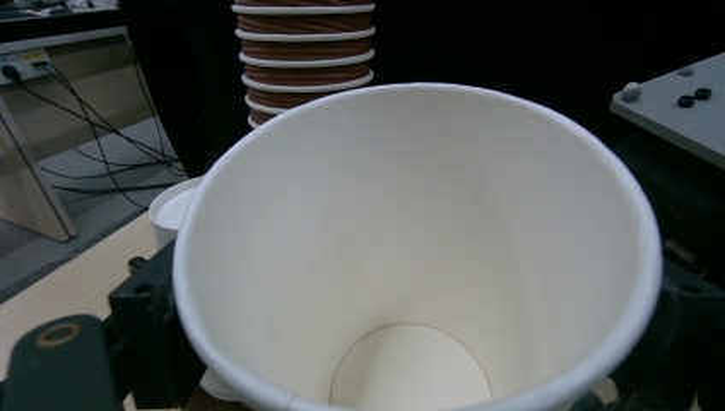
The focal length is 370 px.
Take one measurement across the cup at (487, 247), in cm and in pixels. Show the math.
Real span ≈ 8.7 cm
Endpoints: (176, 247), (660, 247)
Span in the image = 660 − 176 = 484 px
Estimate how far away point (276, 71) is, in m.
0.219
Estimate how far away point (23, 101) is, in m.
1.211
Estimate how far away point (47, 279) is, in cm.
35.5
